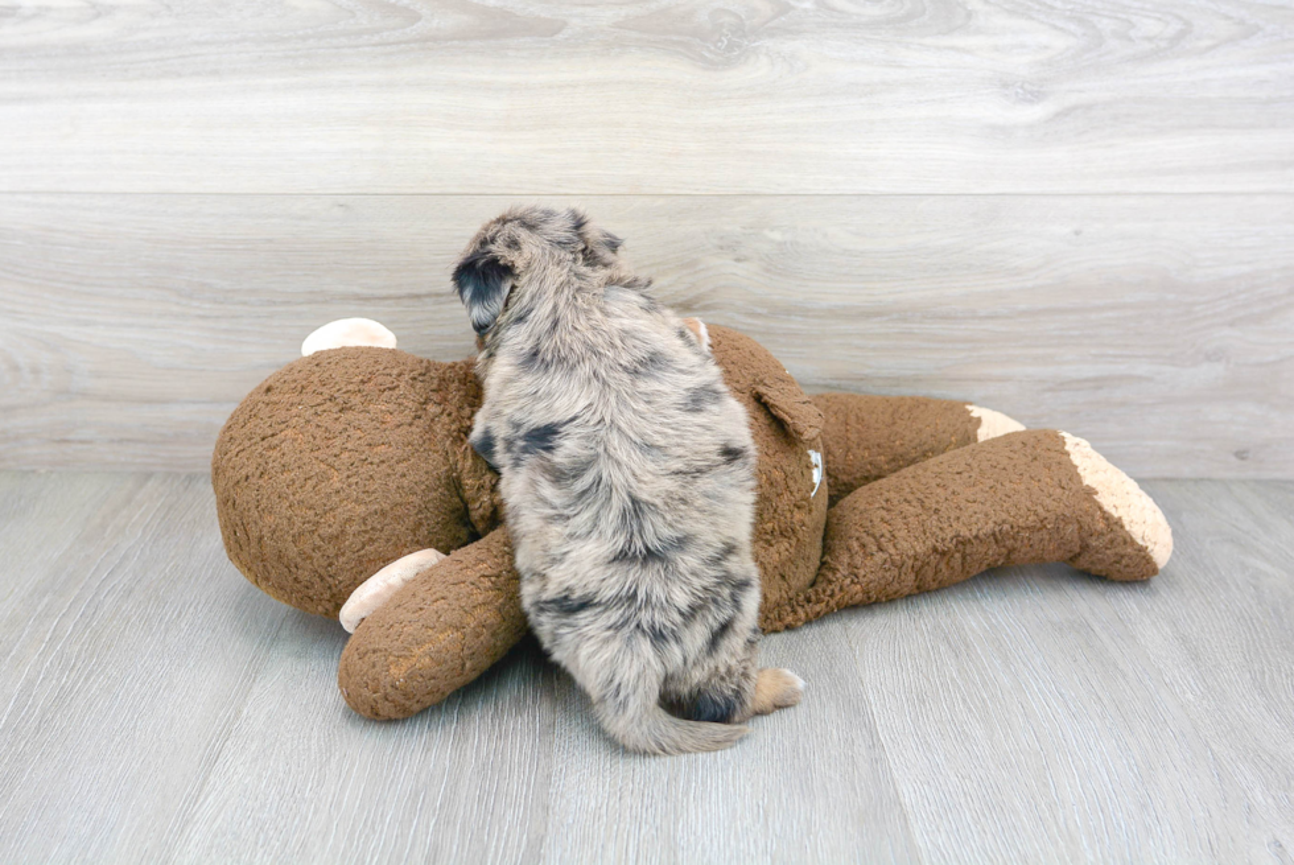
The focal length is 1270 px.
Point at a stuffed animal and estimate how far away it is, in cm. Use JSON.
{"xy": [442, 544], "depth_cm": 61.8}
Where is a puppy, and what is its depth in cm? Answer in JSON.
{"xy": [619, 485], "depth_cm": 54.6}
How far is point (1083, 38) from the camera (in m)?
0.71
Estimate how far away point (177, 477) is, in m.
0.83
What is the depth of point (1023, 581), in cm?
69.5
